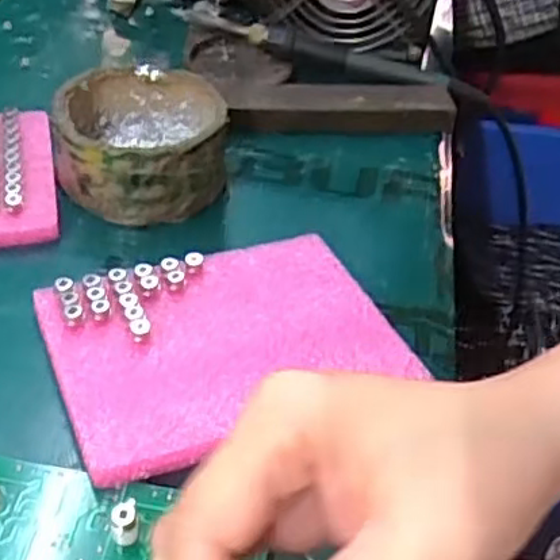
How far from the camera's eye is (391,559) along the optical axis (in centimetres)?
18.7

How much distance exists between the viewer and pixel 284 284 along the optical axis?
1.217 feet

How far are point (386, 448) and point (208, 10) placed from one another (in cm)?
42.4

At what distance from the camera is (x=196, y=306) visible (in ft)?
1.161

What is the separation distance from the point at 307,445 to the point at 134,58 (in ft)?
1.368

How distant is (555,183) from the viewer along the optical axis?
1177 mm

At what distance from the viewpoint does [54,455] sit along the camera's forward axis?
0.302 meters

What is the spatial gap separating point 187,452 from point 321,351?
0.077 m

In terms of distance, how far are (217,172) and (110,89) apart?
0.251 feet

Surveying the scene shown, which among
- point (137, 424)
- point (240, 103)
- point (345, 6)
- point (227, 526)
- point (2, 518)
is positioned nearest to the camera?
point (227, 526)

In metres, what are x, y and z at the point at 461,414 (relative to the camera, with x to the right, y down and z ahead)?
(0.046, 0.035, 0.203)

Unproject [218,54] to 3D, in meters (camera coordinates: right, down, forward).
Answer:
(-0.042, -0.149, 0.543)

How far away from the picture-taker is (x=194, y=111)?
452 millimetres

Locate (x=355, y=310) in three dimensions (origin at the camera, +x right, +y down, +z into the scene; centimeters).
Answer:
(3.3, 1.4, 35.8)

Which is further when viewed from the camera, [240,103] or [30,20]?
[30,20]

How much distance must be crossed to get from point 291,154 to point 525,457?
0.309 metres

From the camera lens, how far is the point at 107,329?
0.334m

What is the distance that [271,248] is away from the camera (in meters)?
0.393

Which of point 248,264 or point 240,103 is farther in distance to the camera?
point 240,103

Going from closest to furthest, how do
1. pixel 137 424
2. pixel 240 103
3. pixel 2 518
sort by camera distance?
pixel 2 518 < pixel 137 424 < pixel 240 103

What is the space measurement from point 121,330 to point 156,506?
0.085 metres

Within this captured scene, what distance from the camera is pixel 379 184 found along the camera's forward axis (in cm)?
45.6

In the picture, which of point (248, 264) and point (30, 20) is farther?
point (30, 20)
